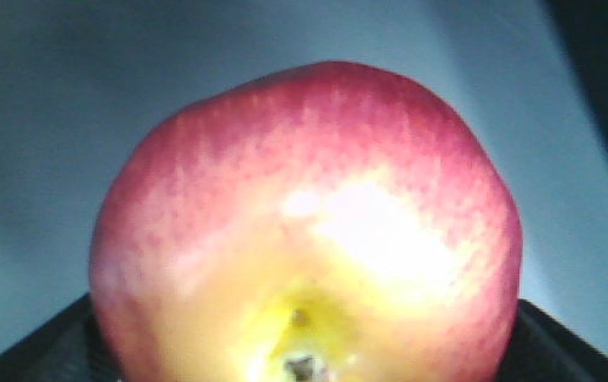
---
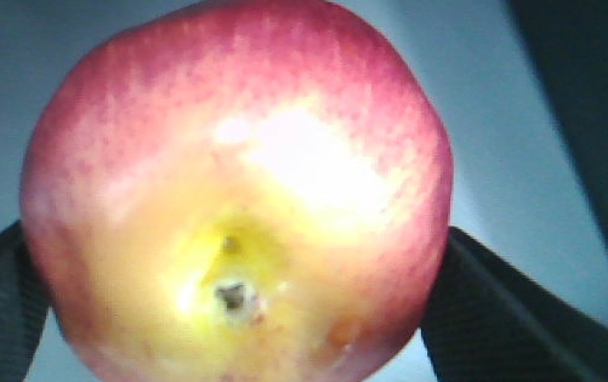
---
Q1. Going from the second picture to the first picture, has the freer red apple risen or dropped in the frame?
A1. dropped

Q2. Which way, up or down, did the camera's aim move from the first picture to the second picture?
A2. down

